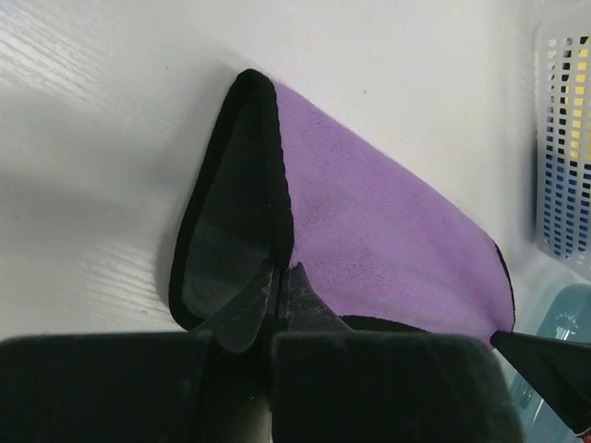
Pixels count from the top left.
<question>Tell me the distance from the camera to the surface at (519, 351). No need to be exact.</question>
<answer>about 29 centimetres</answer>
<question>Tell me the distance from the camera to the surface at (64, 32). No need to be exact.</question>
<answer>about 14 centimetres</answer>
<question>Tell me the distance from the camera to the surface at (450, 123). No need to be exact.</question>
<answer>about 30 centimetres</answer>
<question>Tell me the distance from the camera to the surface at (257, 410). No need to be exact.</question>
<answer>about 6 centimetres</answer>
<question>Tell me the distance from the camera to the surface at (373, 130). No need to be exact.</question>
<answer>about 25 centimetres</answer>
